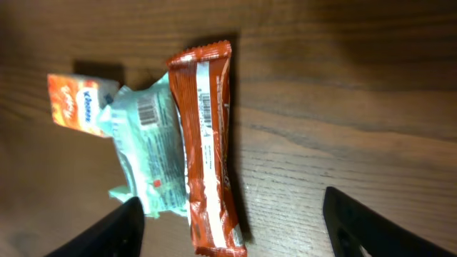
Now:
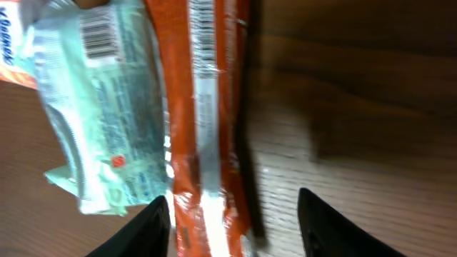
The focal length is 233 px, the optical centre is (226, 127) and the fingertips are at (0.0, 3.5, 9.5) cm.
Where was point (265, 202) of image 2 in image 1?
[248, 208]
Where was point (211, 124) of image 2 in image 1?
[211, 161]
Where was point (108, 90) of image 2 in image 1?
[152, 142]
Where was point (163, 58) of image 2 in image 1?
[183, 124]
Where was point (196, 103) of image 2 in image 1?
[202, 150]
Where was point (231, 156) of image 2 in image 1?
[225, 179]
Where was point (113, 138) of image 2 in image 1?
[155, 170]
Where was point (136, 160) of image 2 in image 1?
[167, 182]
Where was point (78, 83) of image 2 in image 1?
[136, 139]
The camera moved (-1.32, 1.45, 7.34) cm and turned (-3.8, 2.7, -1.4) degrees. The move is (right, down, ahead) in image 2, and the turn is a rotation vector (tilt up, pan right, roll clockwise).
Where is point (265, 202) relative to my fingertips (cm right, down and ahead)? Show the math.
Same point in image 1: (248, 208)
Lens distortion: small
Corrected for the turn = (248, 208) rotated by (3.8, -2.7, 1.4) degrees = (235, 191)
Parallax in x = 235 − 265 = -30 px
Pixels from centre = 235 − 226 = 9 px
Depth = (focal length × move right − pixels from centre × move ahead) / parallax = (233 × (-1.32) − 9 × 7.34) / (-30) = (-307.56 − 66.06) / (-30) = -373.62 / (-30) = 12.5 cm
Right of the camera = (x − centre x) × depth / focal length = (265 − 226) × 12.5 / 233 = 2.1 cm
Down from the camera = (y − centre y) × depth / focal length = (202 − 127) × 12.5 / 233 = 4.0 cm
From the fingertips = (right, down, depth) − fingertips = (2.1, 4.0, 12.5) − (0.0, 3.5, 9.5) = (2.1, 0.5, 3.0) cm
Would closing now pinch that exact spot? no
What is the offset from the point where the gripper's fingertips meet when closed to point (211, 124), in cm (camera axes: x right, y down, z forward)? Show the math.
Same point in image 1: (211, 161)
Lens distortion: small
Corrected for the turn = (211, 161) rotated by (3.8, -2.7, 1.4) degrees = (199, 145)
Parallax in y = 145 − 124 = 21 px
Pixels from centre = 145 − 127 = 18 px
Depth = (focal length × move down − pixels from centre × move ahead) / parallax = (233 × 1.45 − 18 × 7.34) / 21 = (337.85 − 132.12) / 21 = 205.73 / 21 = 9.8 cm
Right of the camera = (x − centre x) × depth / focal length = (211 − 226) × 9.8 / 233 = -0.6 cm
Down from the camera = (y − centre y) × depth / focal length = (124 − 127) × 9.8 / 233 = -0.1 cm
From the fingertips = (right, down, depth) − fingertips = (-0.6, -0.1, 9.8) − (0.0, 3.5, 9.5) = (-0.6, -3.6, 0.3) cm
Would closing now pinch that exact spot? no
